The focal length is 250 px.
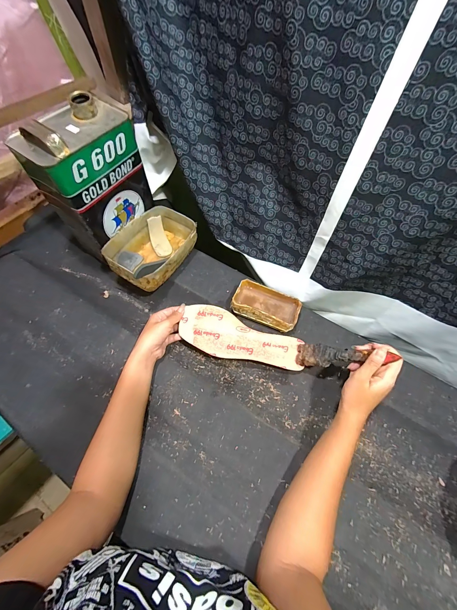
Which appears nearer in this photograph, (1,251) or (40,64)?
(1,251)

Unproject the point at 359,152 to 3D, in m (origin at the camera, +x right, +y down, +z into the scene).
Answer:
(0.206, -0.238, 0.395)

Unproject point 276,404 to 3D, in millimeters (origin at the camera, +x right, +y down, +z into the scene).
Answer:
(86, 178, 450)

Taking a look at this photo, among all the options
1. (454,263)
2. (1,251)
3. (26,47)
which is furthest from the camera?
(26,47)

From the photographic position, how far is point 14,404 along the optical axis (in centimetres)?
40.7

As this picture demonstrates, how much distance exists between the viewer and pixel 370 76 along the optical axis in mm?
336

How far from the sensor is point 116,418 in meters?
0.36

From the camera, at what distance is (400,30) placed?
300mm

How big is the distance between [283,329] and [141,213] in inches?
15.02

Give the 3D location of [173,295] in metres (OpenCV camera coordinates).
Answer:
(-0.118, -0.021, 0.541)

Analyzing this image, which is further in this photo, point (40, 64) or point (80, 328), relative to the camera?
point (40, 64)

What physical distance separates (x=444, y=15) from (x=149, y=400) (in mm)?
624

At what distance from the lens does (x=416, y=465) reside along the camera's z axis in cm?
41.9

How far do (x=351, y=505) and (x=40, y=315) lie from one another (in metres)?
0.62

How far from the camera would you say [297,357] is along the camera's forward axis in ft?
1.50

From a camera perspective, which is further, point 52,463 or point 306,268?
point 306,268

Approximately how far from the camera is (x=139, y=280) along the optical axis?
47.3 cm

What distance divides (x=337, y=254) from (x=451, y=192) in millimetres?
195

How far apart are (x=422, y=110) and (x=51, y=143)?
50.9cm

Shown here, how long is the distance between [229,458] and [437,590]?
0.990 ft

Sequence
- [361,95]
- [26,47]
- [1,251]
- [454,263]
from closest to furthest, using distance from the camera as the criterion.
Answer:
[361,95] < [454,263] < [1,251] < [26,47]

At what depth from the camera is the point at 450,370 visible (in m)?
0.68

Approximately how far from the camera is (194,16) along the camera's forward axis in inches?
16.84
